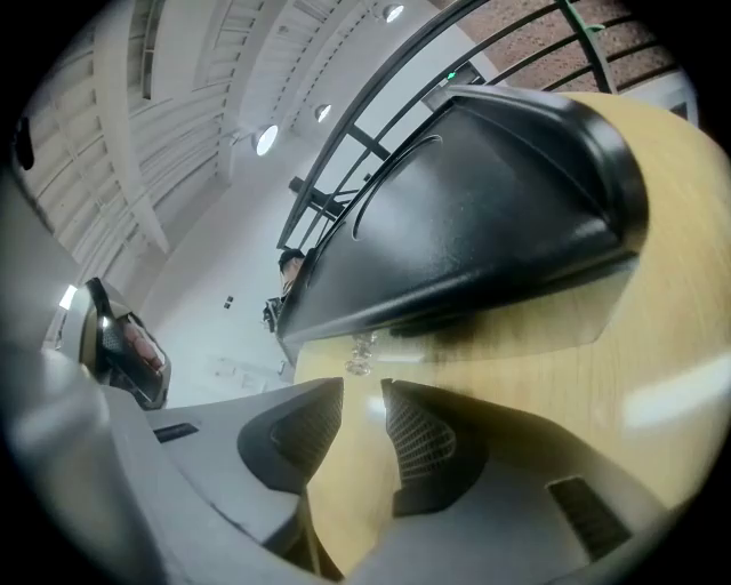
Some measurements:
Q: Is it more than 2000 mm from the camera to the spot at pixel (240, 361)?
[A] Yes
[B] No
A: A
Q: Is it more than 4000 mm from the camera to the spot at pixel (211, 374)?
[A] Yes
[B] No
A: B
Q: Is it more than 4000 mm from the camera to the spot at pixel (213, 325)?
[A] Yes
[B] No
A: B
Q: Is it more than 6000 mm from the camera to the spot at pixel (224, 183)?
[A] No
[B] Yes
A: A
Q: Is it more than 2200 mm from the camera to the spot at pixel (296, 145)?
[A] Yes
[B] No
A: A
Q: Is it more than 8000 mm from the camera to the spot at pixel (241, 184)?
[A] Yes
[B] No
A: B
